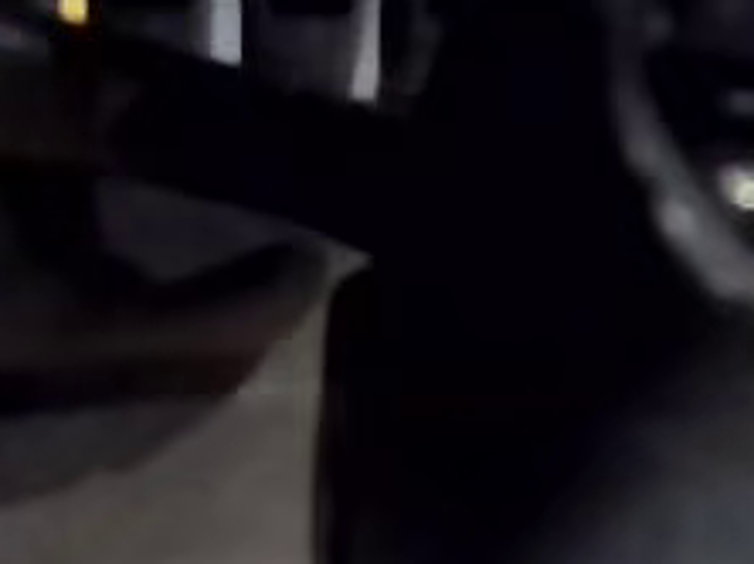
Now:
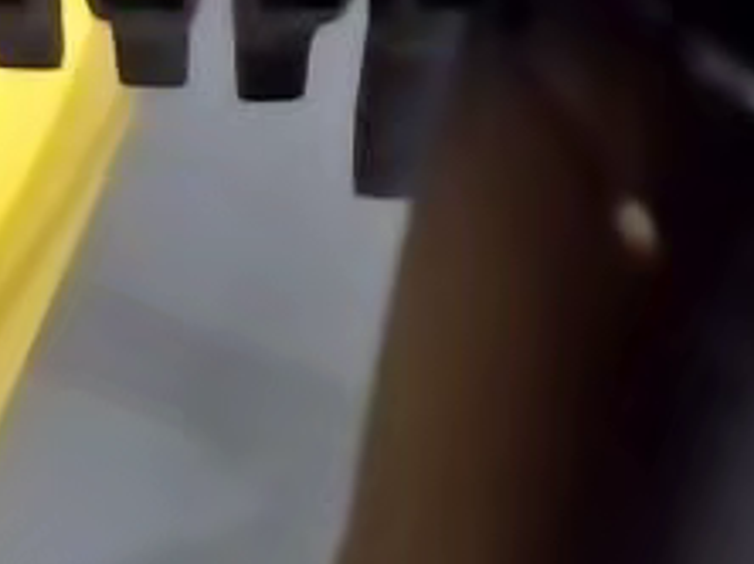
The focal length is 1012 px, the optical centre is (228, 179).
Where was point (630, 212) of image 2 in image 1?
moved
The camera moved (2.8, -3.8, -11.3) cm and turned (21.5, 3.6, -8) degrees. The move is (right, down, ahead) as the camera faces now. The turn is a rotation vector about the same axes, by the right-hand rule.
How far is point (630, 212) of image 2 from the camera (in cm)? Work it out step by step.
Same point in image 1: it moved, so can't triangulate
Depth ~ 4.9 cm
